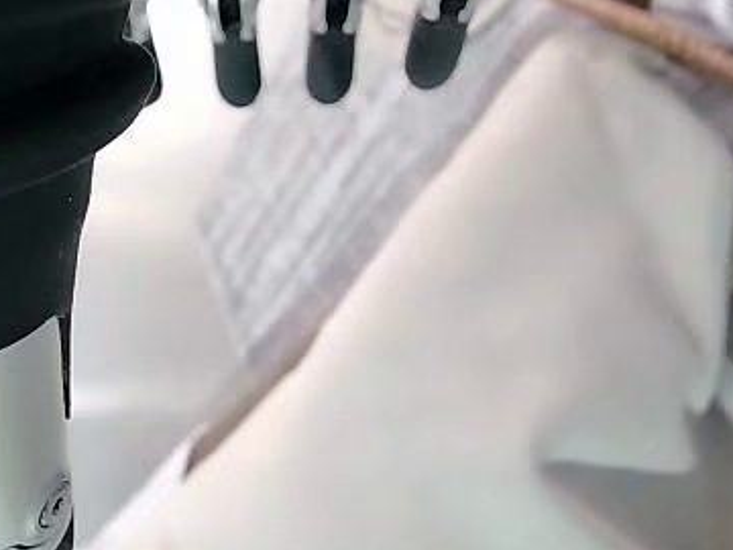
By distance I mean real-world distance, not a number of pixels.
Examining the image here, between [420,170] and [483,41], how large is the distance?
16.7cm

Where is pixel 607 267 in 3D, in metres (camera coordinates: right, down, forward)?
(0.121, -0.004, 0.359)

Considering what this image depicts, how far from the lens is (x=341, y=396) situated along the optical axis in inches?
14.22

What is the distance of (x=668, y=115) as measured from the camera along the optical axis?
411 mm

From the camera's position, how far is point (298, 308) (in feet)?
3.32

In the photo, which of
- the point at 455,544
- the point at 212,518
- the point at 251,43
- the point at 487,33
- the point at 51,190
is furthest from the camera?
the point at 487,33

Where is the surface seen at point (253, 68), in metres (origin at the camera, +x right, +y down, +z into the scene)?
(-0.028, -0.052, 0.157)

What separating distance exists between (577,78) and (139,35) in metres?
0.36

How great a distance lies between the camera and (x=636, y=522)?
292mm

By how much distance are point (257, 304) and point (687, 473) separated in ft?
2.77

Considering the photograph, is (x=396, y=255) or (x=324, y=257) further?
(x=324, y=257)

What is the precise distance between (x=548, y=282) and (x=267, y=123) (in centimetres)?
85.1

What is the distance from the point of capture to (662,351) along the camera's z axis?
0.34 metres

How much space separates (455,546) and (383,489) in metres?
0.04

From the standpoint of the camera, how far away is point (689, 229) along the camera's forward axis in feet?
1.23

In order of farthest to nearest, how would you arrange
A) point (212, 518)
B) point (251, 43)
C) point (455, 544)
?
point (212, 518) → point (455, 544) → point (251, 43)

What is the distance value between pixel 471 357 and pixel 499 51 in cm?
54.0

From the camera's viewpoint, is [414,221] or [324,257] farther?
[324,257]

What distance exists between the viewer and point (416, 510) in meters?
0.31

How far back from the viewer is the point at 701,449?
33.9 cm

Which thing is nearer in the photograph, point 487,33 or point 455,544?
point 455,544

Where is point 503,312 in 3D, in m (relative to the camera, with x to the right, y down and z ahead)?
(0.069, 0.019, 0.349)

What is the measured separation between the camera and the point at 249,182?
1.15 metres
